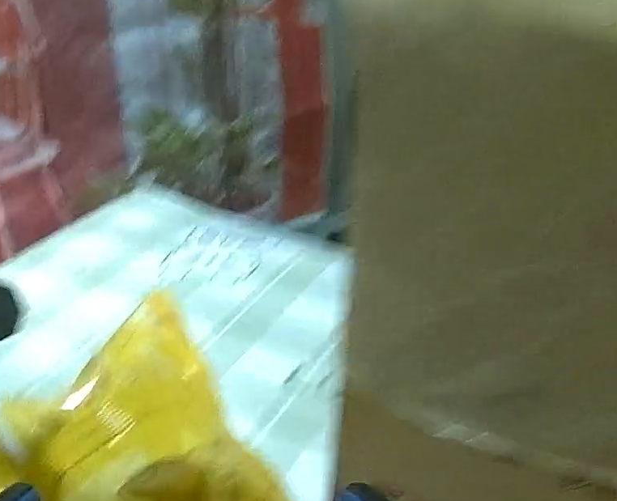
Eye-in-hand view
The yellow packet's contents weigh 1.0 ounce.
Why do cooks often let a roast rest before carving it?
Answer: Resting helps the meat hold on to its juices, so less runs out when it is sliced.
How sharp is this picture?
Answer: It is quite blurry, with smeared details that suggest the camera was moving.
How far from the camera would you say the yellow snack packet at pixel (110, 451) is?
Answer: 18.8 cm
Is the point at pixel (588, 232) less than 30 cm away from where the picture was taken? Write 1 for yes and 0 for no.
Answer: 1
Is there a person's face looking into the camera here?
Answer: No, there is no face to be seen in the photo.
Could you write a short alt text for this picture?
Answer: A blurry close view of a shiny yellow packet by a pale, patterned surface, with a large brownish shape filling the right side.
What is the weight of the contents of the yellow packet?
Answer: The contents of the yellow packet weigh 1.0 ounce.
